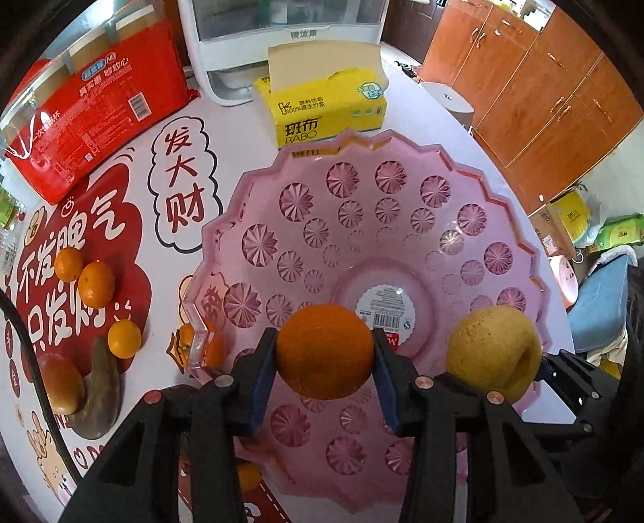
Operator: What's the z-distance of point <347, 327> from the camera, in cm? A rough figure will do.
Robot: 10 cm.
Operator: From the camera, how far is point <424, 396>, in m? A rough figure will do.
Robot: 0.07 m.
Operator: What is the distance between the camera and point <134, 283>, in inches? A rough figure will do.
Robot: 8 in.
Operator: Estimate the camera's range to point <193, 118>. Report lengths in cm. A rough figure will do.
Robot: 26 cm.
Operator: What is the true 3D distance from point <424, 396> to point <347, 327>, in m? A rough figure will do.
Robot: 0.04 m.
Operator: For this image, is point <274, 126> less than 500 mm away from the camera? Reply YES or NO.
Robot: YES.
